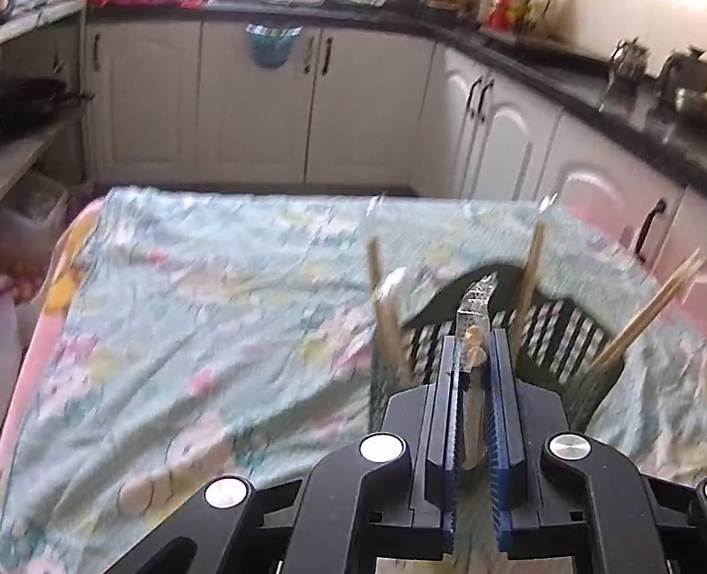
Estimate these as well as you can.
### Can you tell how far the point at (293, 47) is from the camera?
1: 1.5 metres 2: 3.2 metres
1: 1.5 metres

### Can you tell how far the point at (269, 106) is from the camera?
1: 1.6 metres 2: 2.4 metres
1: 1.6 metres

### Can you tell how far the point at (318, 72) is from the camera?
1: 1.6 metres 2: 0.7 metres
1: 1.6 metres

